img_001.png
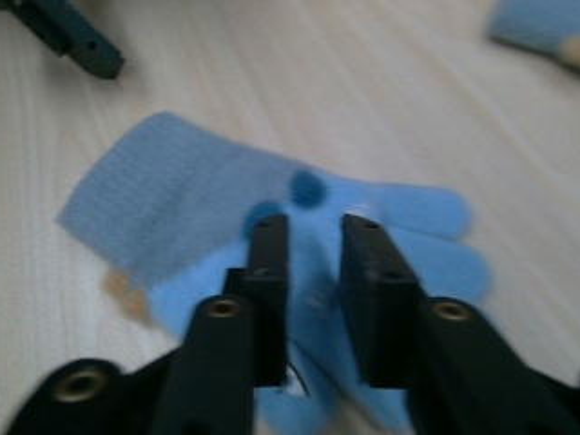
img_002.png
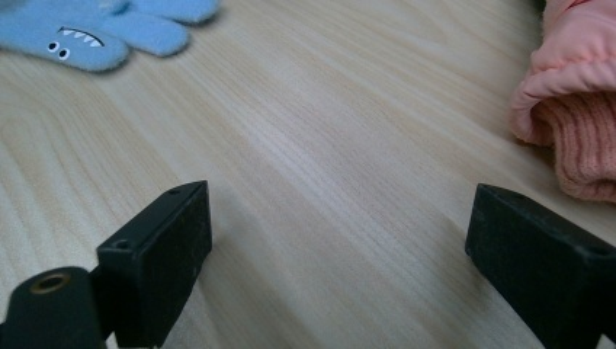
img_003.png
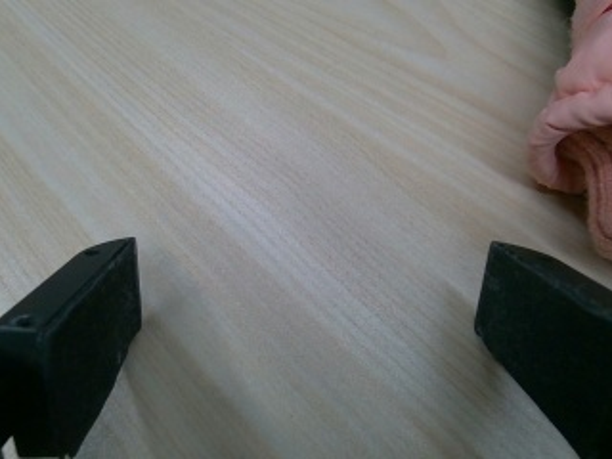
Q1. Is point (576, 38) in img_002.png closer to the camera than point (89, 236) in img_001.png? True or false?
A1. True

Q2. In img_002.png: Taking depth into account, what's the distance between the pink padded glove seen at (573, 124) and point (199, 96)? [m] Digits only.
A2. 0.132

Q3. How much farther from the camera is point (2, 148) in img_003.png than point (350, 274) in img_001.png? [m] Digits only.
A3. 0.033

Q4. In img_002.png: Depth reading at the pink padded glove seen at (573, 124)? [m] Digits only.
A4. 0.094

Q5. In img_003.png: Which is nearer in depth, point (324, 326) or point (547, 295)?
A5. point (547, 295)

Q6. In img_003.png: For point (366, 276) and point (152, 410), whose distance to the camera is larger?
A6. point (366, 276)

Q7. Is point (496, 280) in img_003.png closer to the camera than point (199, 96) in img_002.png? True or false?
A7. True

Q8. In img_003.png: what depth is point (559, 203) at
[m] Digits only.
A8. 0.127

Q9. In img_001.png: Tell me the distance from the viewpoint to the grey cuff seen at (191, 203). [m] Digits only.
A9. 0.126

